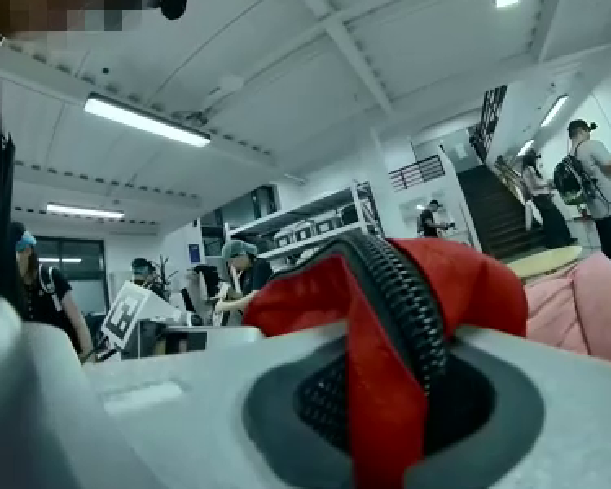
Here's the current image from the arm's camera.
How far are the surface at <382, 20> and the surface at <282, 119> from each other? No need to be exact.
~1.71m
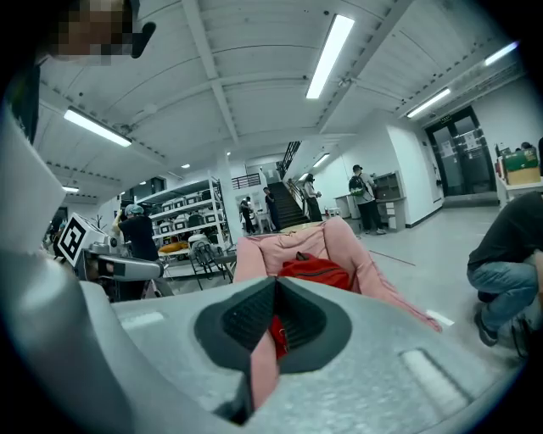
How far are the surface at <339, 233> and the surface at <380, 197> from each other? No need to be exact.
~3.15m
